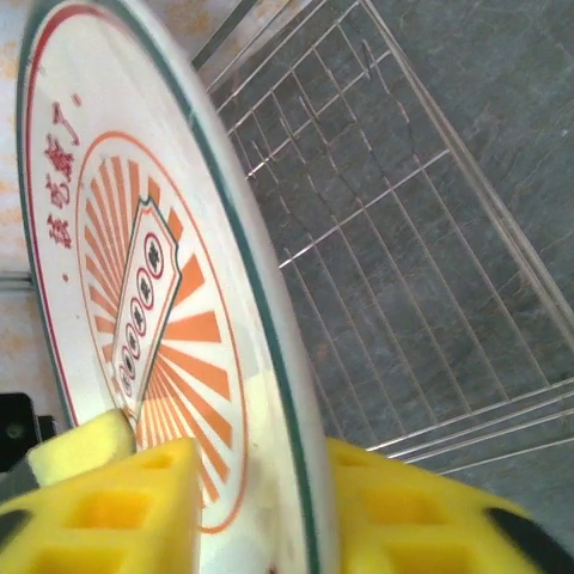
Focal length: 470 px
side shift to align with the dish rack at (455, 361):
6.7 inches to the right
end effector tip to the pale plate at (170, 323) distance:
1.7 inches
tool tip to the dish rack at (455, 361) along axis:
10.1 inches
